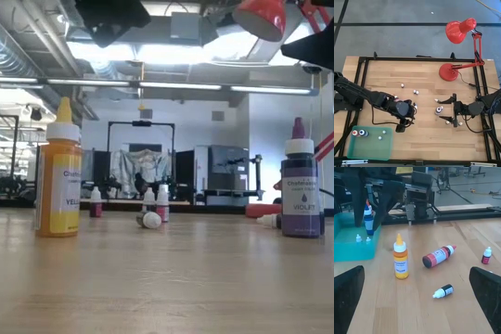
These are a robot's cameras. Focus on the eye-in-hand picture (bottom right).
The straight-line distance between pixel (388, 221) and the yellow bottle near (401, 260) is 0.340 m.
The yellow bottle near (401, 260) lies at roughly 0.346 m from the camera.
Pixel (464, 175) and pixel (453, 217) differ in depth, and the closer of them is pixel (453, 217).
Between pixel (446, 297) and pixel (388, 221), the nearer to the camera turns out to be pixel (446, 297).
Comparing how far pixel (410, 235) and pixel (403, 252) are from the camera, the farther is pixel (410, 235).
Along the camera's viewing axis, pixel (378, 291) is 0.344 m out.
